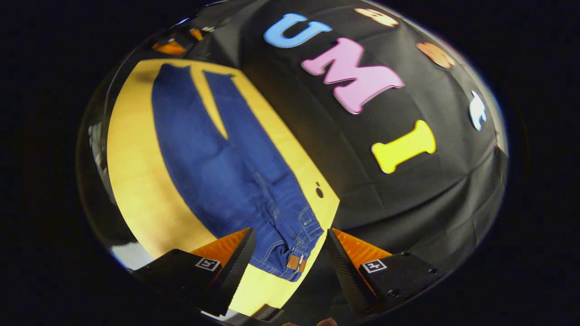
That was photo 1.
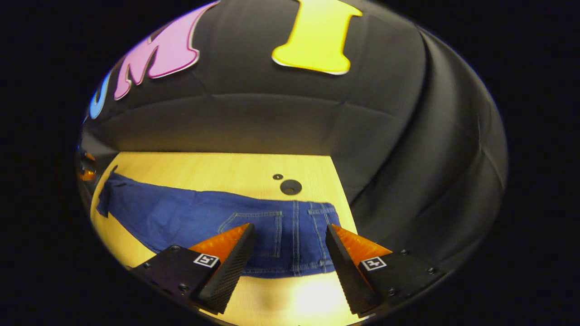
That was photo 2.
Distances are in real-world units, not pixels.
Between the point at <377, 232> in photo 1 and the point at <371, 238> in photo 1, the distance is 1.7 inches.
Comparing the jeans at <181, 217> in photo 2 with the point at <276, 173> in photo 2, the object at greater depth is the point at <276, 173> in photo 2.
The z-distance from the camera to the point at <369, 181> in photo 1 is 20.0 inches.
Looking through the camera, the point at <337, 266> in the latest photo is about 3.5 inches away.
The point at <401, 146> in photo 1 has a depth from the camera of 14.9 inches.
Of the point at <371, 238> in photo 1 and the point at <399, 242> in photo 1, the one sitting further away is the point at <371, 238> in photo 1.
